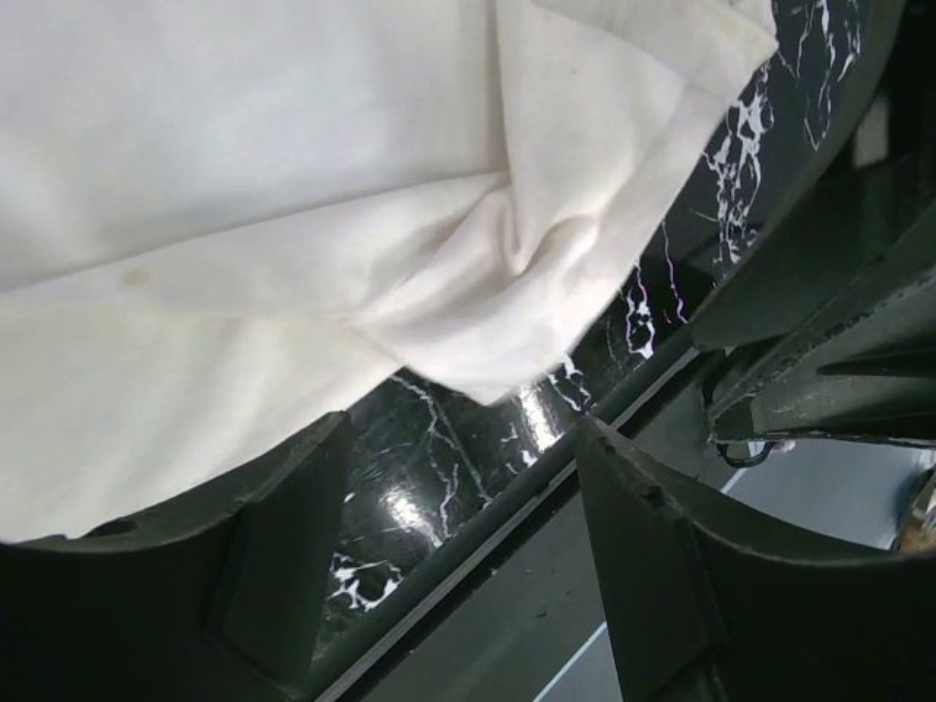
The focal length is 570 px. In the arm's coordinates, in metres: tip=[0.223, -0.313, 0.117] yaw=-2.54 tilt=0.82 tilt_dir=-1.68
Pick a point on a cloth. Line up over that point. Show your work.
Cloth: pixel (271, 204)
Going straight down, the gripper lands at: (325, 349)
Gap right in the picture ≈ -0.015 m
Gap up in the picture ≈ 0.055 m
Picture right, in the arm's axes = (cos(yaw), sin(yaw)) = (cos(-2.54), sin(-2.54)) = (-0.824, -0.566)
Picture up, in the arm's axes = (-sin(yaw), cos(yaw)) = (0.566, -0.824)
Move = gap right · picture right + gap up · picture up = -0.015 · (-0.824, -0.566) + 0.055 · (0.566, -0.824) = (0.043, -0.037) m
Goal = tip + move = (0.223, -0.313) + (0.043, -0.037) = (0.266, -0.350) m
Distance to move = √(0.043² + (-0.037)²) = 0.057 m
Already lined up (within 0.02 m)? 0.057 ≥ 0.02, so no
